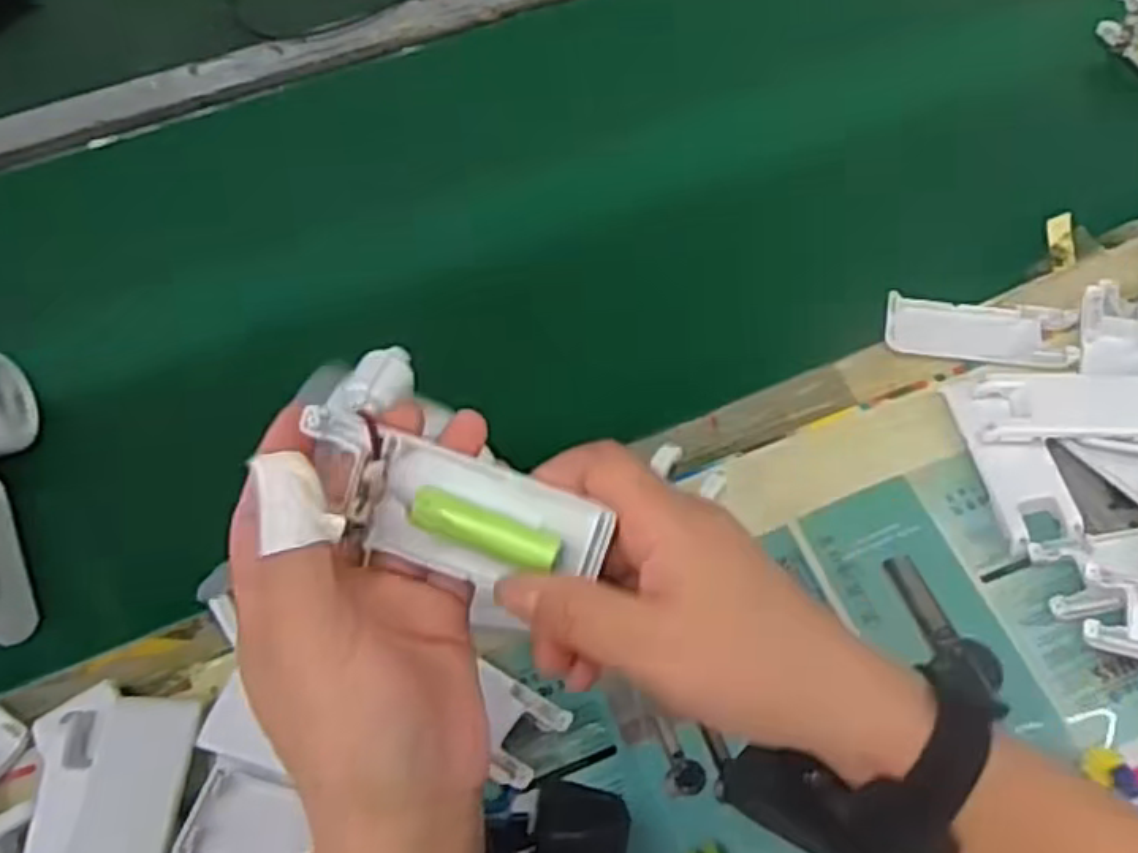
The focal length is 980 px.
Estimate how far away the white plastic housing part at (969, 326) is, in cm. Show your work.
Edges: (883, 328), (1078, 348)
Real size: about 11.0 cm
Size in pixels = sqrt((1078 - 883)^2 + (348 - 328)^2) = 196 px
Depth = focal length * real size / size in pixels = 980 * 11.0 / 196 = 55.0 cm
